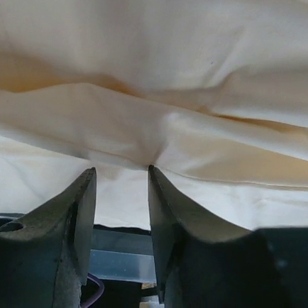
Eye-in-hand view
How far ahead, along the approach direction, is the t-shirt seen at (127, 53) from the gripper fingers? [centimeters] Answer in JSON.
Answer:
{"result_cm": 1.6}
